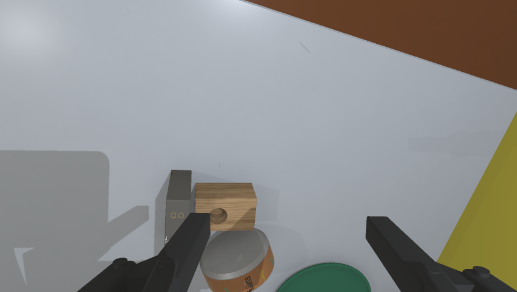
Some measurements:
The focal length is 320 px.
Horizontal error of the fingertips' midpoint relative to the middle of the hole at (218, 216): 11 centimeters
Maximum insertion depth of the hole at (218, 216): 2 centimeters
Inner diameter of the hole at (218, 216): 2 centimeters
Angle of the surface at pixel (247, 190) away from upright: 0 deg
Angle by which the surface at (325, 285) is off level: 0 deg
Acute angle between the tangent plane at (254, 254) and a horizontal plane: 90 deg
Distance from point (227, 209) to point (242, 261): 6 centimeters
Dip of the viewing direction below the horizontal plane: 67 deg
